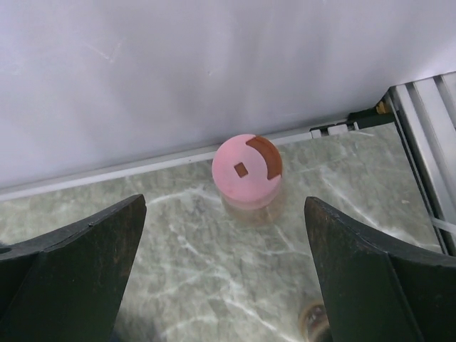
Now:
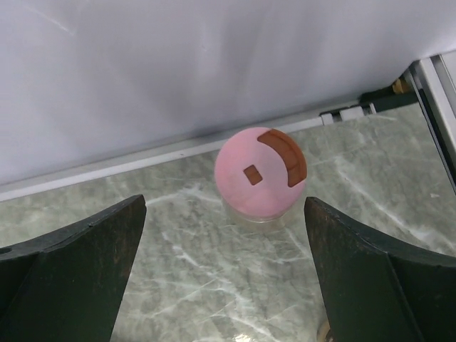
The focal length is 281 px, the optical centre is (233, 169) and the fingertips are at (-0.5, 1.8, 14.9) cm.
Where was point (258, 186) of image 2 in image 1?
[244, 178]
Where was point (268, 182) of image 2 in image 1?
[252, 176]
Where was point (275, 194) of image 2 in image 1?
[257, 185]
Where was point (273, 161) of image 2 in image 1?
[257, 160]
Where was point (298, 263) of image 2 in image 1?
[285, 255]
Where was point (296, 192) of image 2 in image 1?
[273, 184]
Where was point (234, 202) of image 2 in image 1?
[226, 191]
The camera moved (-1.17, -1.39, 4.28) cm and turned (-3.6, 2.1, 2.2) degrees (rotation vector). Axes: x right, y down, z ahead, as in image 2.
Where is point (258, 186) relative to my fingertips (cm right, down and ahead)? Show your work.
Same point in image 1: (244, 178)
Lens distortion: small
Without the rotation = (244, 178) rotated by (3.6, -2.1, -2.2) degrees = (234, 160)
Parallax in y = 160 − 186 = -26 px
Pixels from centre = 160 − 169 = -9 px
Depth = (focal length × move down − pixels from centre × move ahead) ÷ parallax = (281 × (-1.39) − (-9) × 4.28) ÷ (-26) = (-390.59 − (-38.52)) ÷ (-26) = -352.07 ÷ (-26) = 13.5 cm
Right of the camera = (x − centre x) × depth ÷ focal length = (258 − 233) × 13.5 ÷ 281 = 1.2 cm
Down from the camera = (y − centre y) × depth ÷ focal length = (186 − 169) × 13.5 ÷ 281 = 0.8 cm
From the fingertips = (right, down, depth) − fingertips = (1.2, 0.8, 13.5) − (-0.5, 1.8, 14.9) = (1.7, -1.0, -1.4) cm
Between the fingers? maybe
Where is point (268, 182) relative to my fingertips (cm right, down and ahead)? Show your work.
Same point in image 1: (252, 176)
Lens distortion: small
Without the rotation = (252, 176) rotated by (3.6, -2.1, -2.2) degrees = (242, 158)
Parallax in x = 242 − 268 = -26 px
Pixels from centre = 242 − 233 = 9 px
Depth = (focal length × move right − pixels from centre × move ahead) ÷ parallax = (281 × (-1.17) − 9 × 4.28) ÷ (-26) = (-328.77 − 38.52) ÷ (-26) = -367.29 ÷ (-26) = 14.1 cm
Right of the camera = (x − centre x) × depth ÷ focal length = (268 − 233) × 14.1 ÷ 281 = 1.8 cm
Down from the camera = (y − centre y) × depth ÷ focal length = (182 − 169) × 14.1 ÷ 281 = 0.7 cm
From the fingertips = (right, down, depth) − fingertips = (1.8, 0.7, 14.1) − (-0.5, 1.8, 14.9) = (2.3, -1.1, -0.8) cm
Between the fingers? maybe
